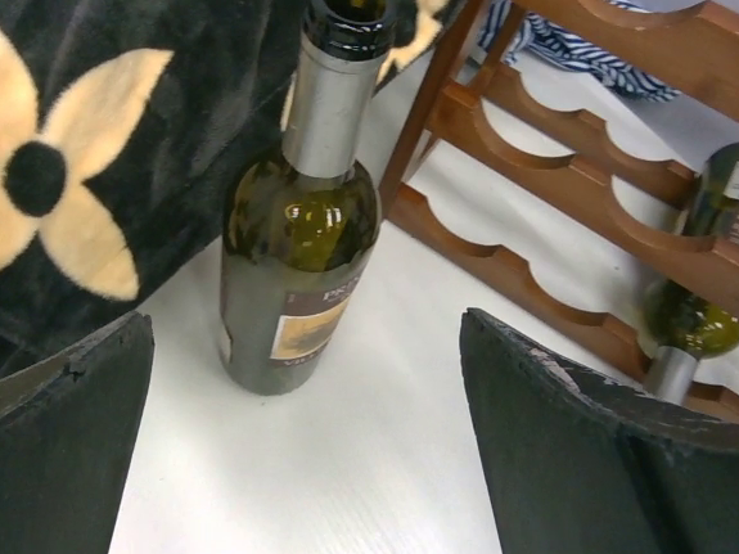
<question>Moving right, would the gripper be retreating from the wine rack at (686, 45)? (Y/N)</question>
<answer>N</answer>
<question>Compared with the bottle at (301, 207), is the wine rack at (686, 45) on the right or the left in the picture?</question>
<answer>Right</answer>
